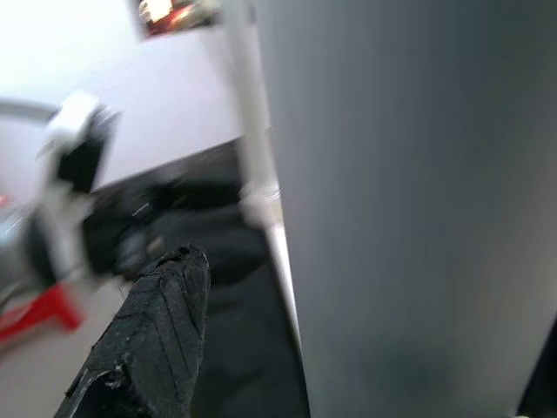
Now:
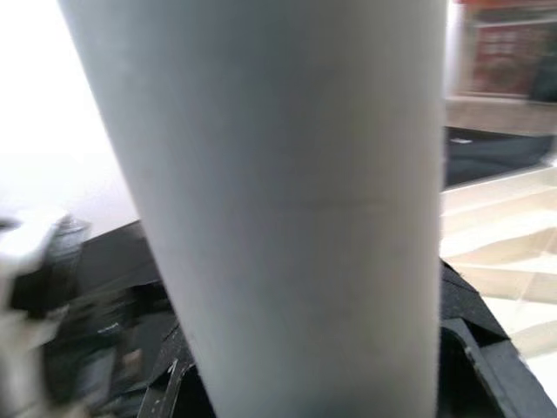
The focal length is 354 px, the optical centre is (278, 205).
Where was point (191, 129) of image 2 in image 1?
out of view
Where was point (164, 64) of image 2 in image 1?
out of view
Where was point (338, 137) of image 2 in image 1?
out of view
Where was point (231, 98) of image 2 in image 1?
out of view
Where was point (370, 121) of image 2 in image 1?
out of view
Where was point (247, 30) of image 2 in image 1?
out of view
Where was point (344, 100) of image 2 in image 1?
out of view
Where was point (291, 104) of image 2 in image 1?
out of view
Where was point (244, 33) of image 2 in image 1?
out of view
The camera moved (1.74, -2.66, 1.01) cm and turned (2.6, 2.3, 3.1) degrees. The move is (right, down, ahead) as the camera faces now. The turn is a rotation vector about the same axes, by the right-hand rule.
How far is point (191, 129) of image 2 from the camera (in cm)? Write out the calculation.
Same point in image 1: out of view, so can't triangulate
Estimated depth ≈ 5.0 cm
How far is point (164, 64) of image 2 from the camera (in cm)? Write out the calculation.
Same point in image 1: out of view, so can't triangulate
Estimated depth ≈ 4.7 cm
